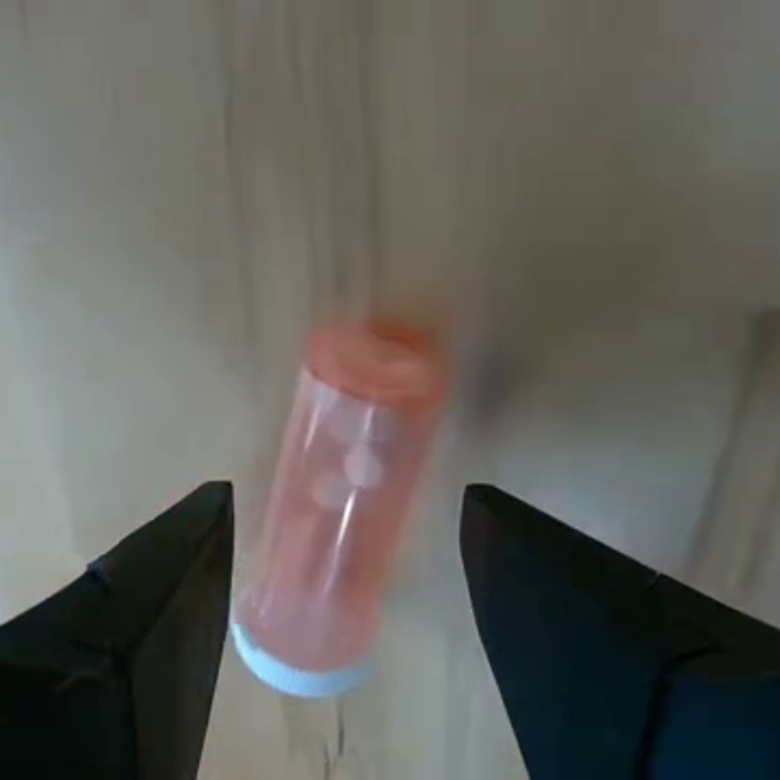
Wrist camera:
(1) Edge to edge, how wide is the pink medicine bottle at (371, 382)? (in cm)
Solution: Approximately 2.1 cm.
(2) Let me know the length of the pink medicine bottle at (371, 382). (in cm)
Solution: around 6.3 cm
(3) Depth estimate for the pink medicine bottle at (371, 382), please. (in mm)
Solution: It's about 103 mm away.
